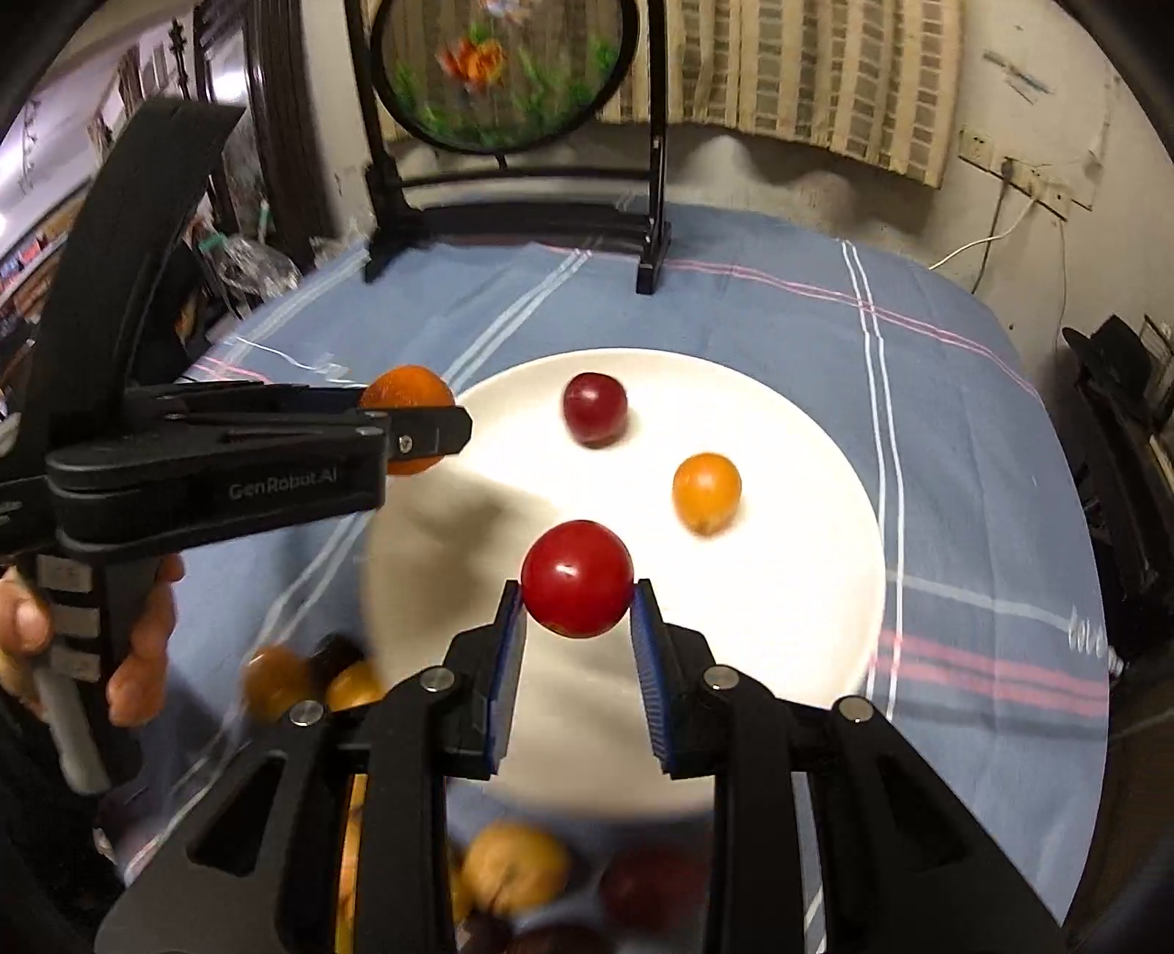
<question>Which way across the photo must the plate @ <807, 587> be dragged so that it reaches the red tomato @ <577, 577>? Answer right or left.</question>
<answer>Left</answer>
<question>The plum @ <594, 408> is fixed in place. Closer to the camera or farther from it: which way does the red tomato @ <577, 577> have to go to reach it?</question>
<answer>Farther</answer>
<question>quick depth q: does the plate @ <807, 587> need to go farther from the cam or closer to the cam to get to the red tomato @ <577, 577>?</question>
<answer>Closer</answer>
